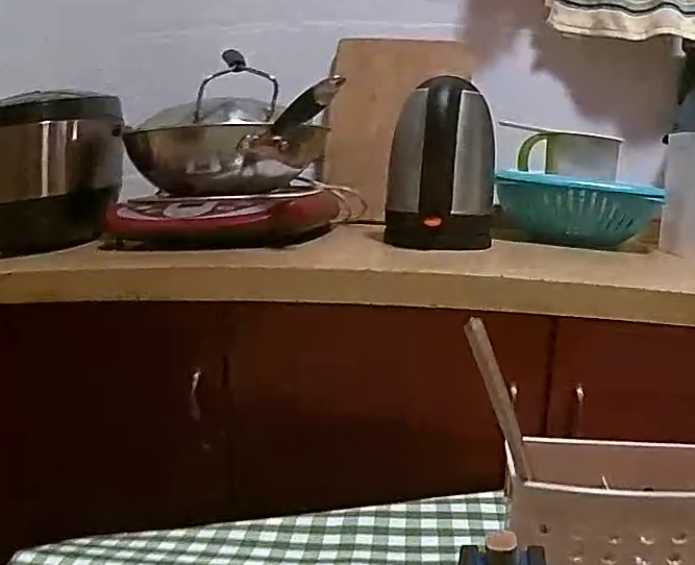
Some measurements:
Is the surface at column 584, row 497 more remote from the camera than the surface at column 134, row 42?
no
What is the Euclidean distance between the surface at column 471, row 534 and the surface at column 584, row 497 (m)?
0.250m
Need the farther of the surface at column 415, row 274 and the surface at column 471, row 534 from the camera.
the surface at column 415, row 274
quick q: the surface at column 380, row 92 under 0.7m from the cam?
no
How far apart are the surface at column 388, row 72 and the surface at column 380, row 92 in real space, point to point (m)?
0.041m
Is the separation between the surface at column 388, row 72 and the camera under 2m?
yes
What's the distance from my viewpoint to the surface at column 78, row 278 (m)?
0.715m
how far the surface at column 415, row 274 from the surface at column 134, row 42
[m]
0.928m
